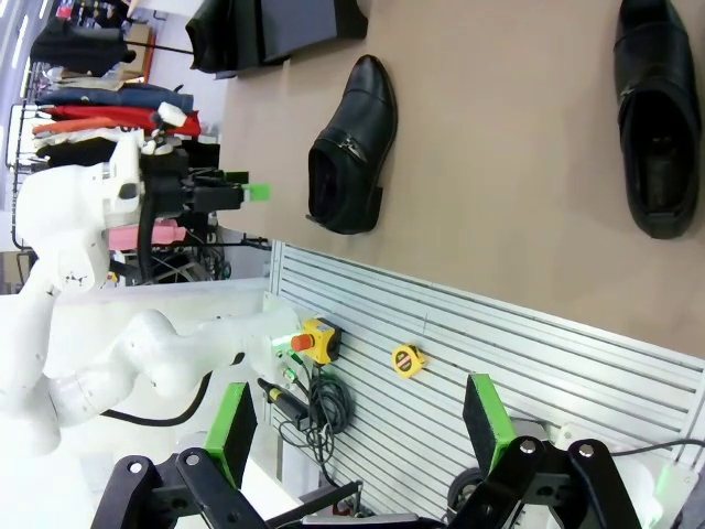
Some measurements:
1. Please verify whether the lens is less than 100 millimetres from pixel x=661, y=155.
no
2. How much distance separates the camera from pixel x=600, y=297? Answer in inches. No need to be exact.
14 inches
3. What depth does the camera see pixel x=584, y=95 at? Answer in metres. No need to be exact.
0.36 metres
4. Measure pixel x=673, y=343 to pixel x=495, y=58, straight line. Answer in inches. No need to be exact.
15 inches
